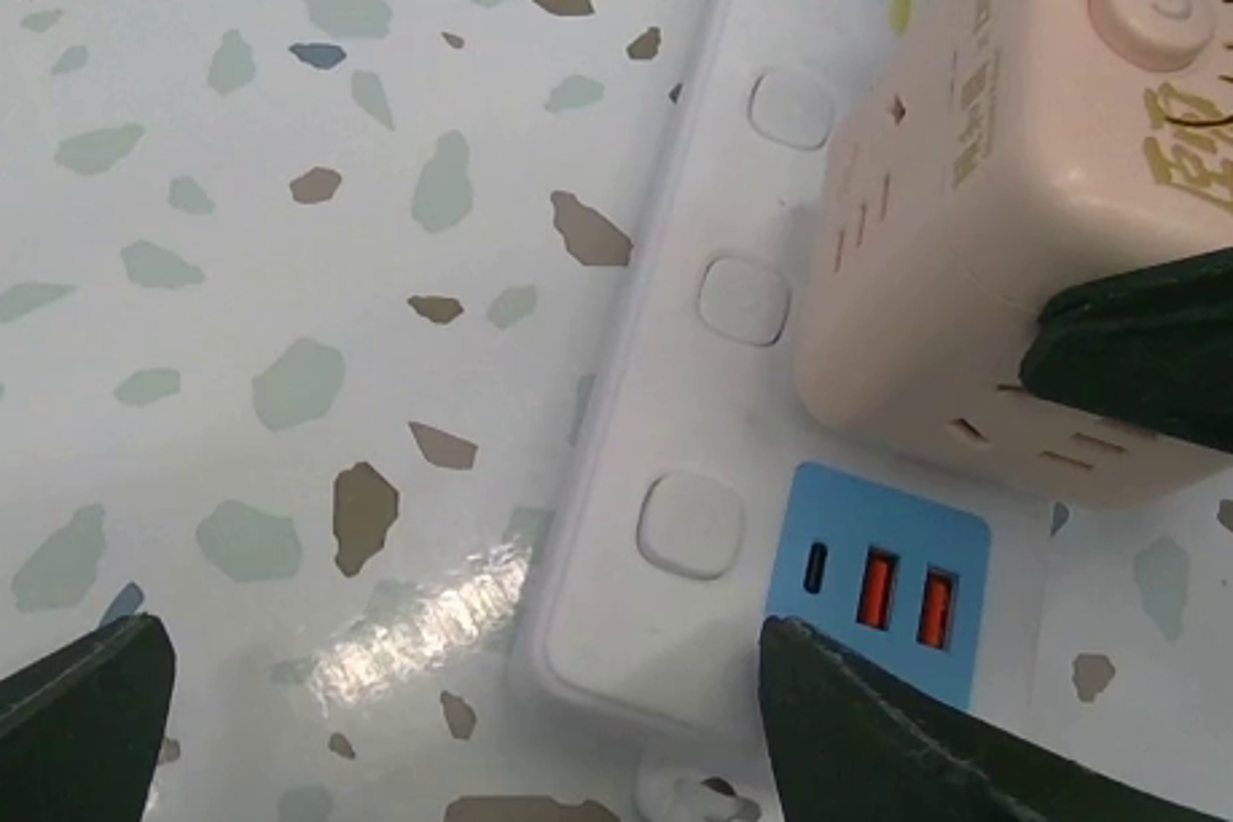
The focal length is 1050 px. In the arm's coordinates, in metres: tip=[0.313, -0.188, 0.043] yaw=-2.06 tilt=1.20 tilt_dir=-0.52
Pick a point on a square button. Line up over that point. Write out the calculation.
Square button: at (691, 519)
Going straight down, the gripper lands at: (452, 679)
Gap right in the image ≈ 0.036 m
Gap up in the image ≈ 0.020 m
Image right, in the arm's axes = (cos(yaw), sin(yaw)) = (cos(-2.06), sin(-2.06)) = (-0.470, -0.883)
Image up, in the arm's axes = (-sin(yaw), cos(yaw)) = (0.883, -0.470)
Move = gap right × image right + gap up × image up = 0.036 × (-0.470, -0.883) + 0.020 × (0.883, -0.470) = (0.001, -0.041) m
New position = tip + move = (0.313, -0.188) + (0.001, -0.041) = (0.314, -0.229) m
Length of the move = √(0.001² + (-0.041)²) = 0.041 m
Lined up to begin with (within 0.02 m)? 0.041 ≥ 0.02, so no
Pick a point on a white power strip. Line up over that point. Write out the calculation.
White power strip: at (637, 640)
Going straight down, the gripper lands at: (452, 679)
Gap right in the image ≈ 0.026 m
Gap up in the image ≈ 0.002 m
Image right, in the arm's axes = (cos(yaw), sin(yaw)) = (cos(-2.06), sin(-2.06)) = (-0.470, -0.883)
Image up, in the arm's axes = (-sin(yaw), cos(yaw)) = (0.883, -0.470)
Move = gap right × image right + gap up × image up = 0.026 × (-0.470, -0.883) + 0.002 × (0.883, -0.470) = (-0.010, -0.024) m
New position = tip + move = (0.313, -0.188) + (-0.010, -0.024) = (0.303, -0.212) m
Length of the move = √((-0.010)² + (-0.024)²) = 0.026 m
Lined up to begin with (within 0.02 m)? 0.026 ≥ 0.02, so no
